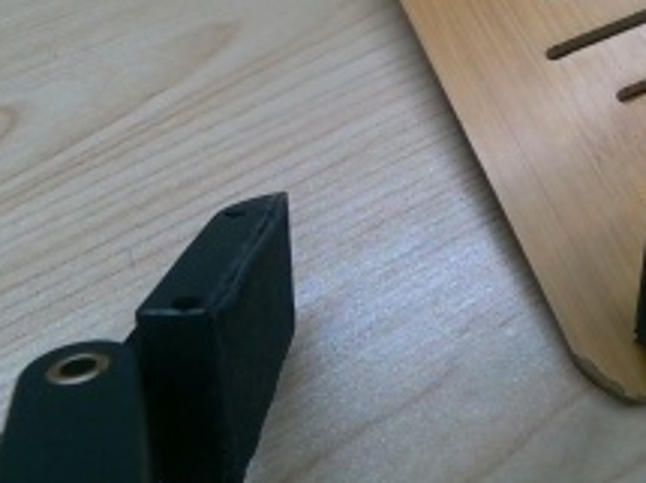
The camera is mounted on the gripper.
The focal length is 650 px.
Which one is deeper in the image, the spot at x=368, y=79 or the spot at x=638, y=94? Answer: The spot at x=368, y=79.
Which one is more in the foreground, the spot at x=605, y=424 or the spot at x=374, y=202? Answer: The spot at x=605, y=424.
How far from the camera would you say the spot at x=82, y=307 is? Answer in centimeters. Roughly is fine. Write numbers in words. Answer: Twelve centimetres.
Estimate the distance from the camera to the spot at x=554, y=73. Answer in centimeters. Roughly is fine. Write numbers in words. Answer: Twelve centimetres.
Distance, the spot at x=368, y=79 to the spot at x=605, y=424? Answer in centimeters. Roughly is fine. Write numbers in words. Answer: Nine centimetres.
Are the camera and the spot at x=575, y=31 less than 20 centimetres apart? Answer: Yes.
